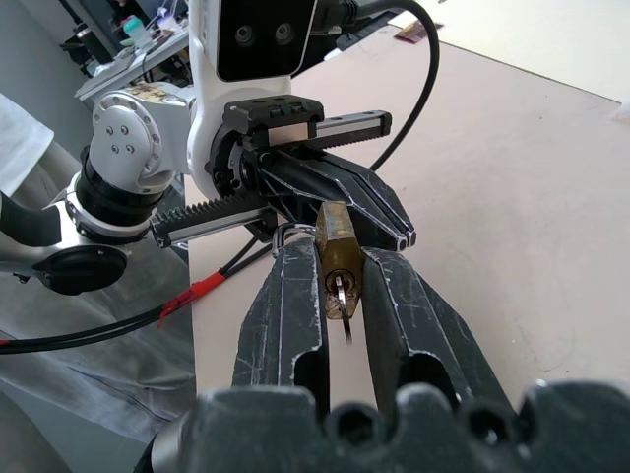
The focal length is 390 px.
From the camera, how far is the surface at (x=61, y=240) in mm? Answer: That's 292 mm.
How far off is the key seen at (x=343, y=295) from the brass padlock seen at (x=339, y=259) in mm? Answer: It's about 10 mm.
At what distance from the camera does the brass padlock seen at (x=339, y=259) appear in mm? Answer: The brass padlock seen at (x=339, y=259) sits about 93 mm away.
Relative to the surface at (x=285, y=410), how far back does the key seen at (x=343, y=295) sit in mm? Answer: Around 47 mm deeper.
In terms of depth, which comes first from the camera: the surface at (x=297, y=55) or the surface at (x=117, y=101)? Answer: Pretty sure it's the surface at (x=297, y=55).
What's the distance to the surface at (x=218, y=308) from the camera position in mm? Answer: I'd say 332 mm.
